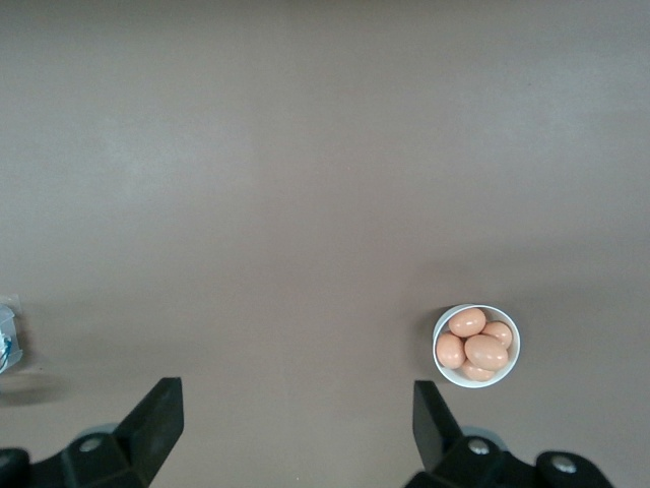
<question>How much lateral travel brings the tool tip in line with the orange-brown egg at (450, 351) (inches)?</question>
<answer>The lateral move that lines the hand up with the orange-brown egg at (450, 351) is 7.1 inches right.</answer>
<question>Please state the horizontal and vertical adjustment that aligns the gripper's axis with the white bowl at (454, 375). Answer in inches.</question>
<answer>To line the gripper up with the white bowl at (454, 375) in its own frame, it should move 7.5 inches right and 6.4 inches down.</answer>
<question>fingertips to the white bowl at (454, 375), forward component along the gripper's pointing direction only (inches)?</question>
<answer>To be level with the white bowl at (454, 375), the gripper must still advance 14.2 inches.</answer>
